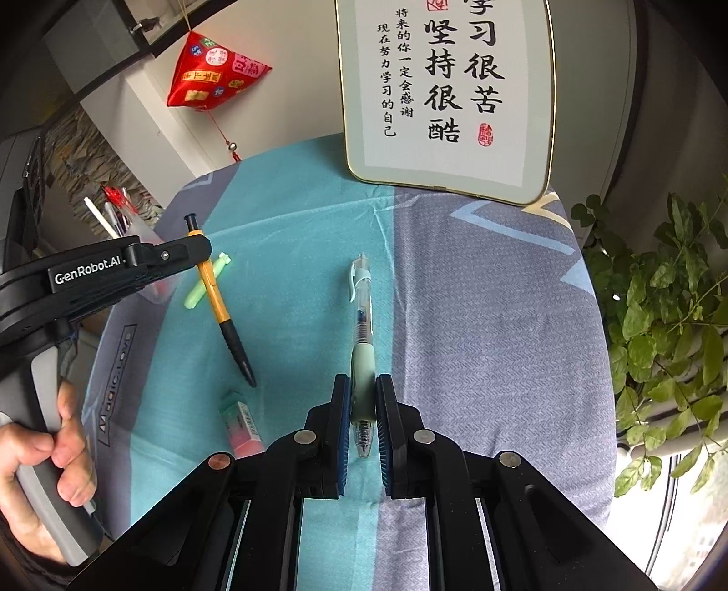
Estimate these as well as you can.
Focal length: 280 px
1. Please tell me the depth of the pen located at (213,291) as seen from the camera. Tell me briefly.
About 169 millimeters.
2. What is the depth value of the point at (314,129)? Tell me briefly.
Approximately 533 millimeters.
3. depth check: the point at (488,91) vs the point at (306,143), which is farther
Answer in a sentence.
That would be the point at (306,143).
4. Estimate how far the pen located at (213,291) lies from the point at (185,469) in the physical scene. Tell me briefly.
Just about 151 millimeters.
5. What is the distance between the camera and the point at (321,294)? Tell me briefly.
Roughly 216 millimeters.
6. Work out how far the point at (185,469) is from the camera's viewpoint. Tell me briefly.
Roughly 170 millimeters from the viewpoint.
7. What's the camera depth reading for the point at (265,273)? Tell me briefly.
Close to 244 millimeters.
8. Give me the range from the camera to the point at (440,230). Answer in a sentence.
The point at (440,230) sits about 215 millimeters away.
